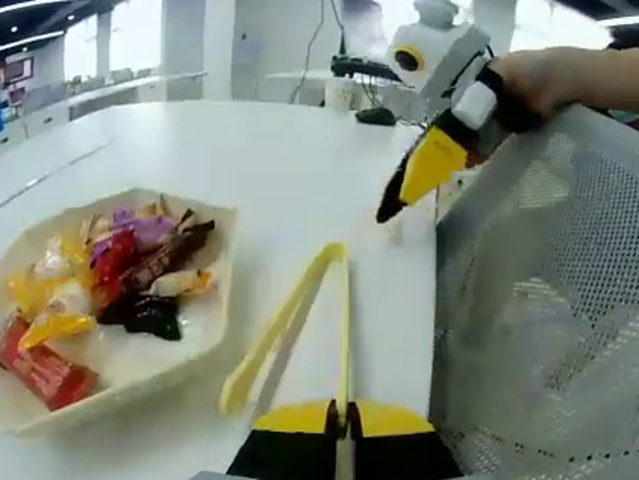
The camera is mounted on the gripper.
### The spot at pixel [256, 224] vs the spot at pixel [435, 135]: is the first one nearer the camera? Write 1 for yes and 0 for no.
0

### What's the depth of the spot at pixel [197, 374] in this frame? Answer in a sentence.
The estimated depth of the spot at pixel [197, 374] from the camera is 13.5 centimetres.

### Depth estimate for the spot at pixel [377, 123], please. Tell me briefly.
The spot at pixel [377, 123] sits 65.9 centimetres from the camera.

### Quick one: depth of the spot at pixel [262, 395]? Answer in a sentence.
The range from the camera to the spot at pixel [262, 395] is 13.1 centimetres.

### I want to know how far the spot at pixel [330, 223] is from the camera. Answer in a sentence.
The photo places the spot at pixel [330, 223] at a depth of 27.0 centimetres.

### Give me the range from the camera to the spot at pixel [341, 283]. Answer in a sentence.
Looking through the camera, the spot at pixel [341, 283] is about 20.2 centimetres away.

